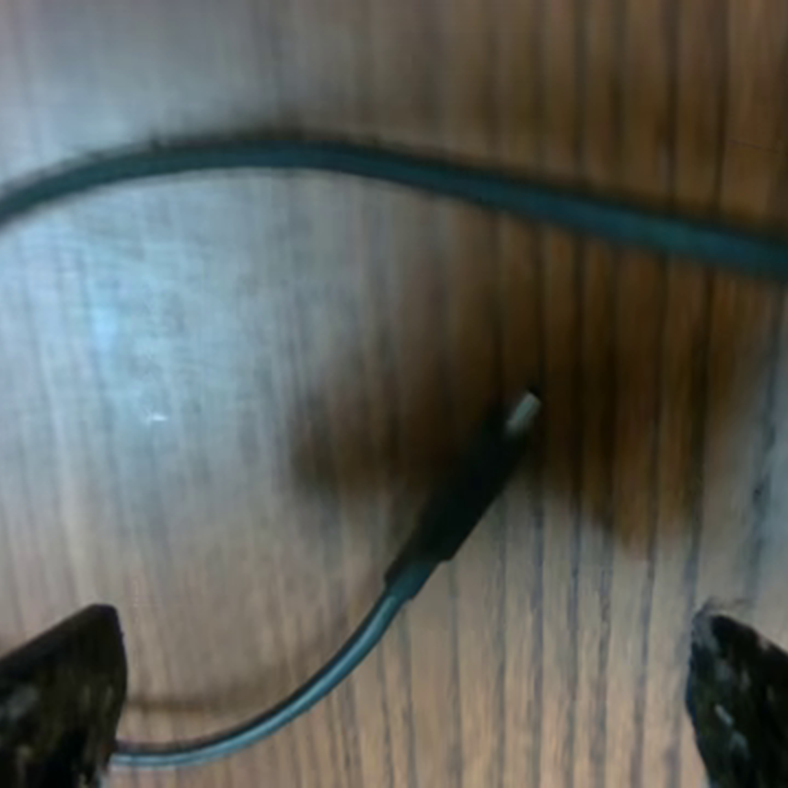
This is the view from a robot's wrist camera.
How far must the jaws travel forward to reach the level of the curved stretch in cm?
2.5
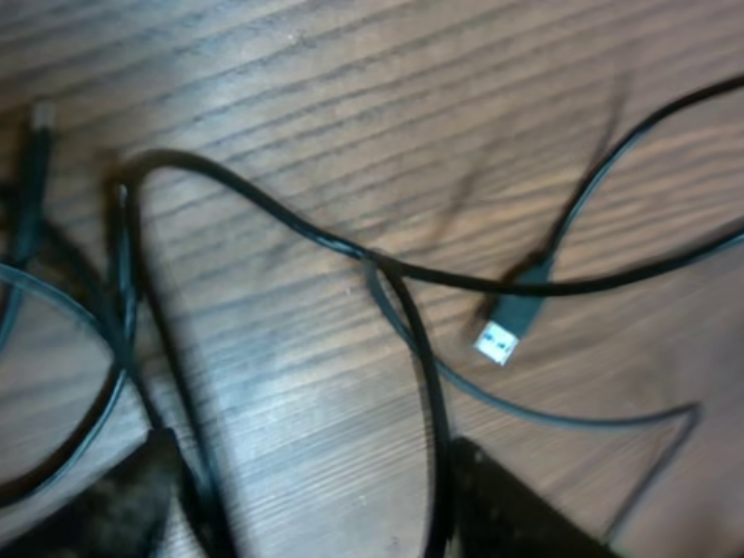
How far must the jaws travel forward to reach the level of the small connector located at [510, 310] in cm?
10.4
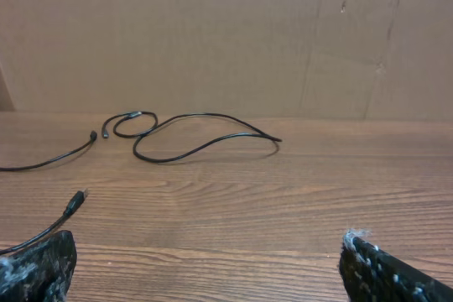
How far must the jaws travel forward to reach the level of the small connector located at [78, 200] in cm?
22.7
